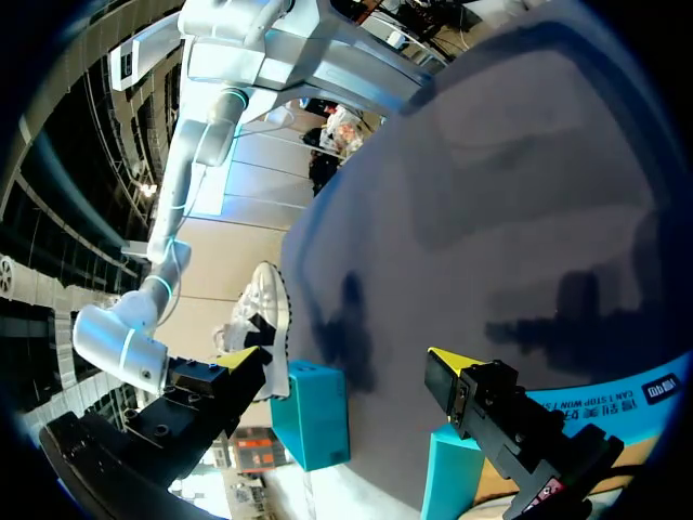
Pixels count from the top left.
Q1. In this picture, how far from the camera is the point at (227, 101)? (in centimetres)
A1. 51.6

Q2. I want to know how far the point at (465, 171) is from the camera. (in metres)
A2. 0.327

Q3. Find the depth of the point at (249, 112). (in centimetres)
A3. 65.4

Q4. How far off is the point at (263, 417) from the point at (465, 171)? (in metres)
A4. 3.033

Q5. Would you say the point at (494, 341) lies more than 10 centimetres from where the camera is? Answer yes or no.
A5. yes

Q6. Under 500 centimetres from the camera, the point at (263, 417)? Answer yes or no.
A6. yes

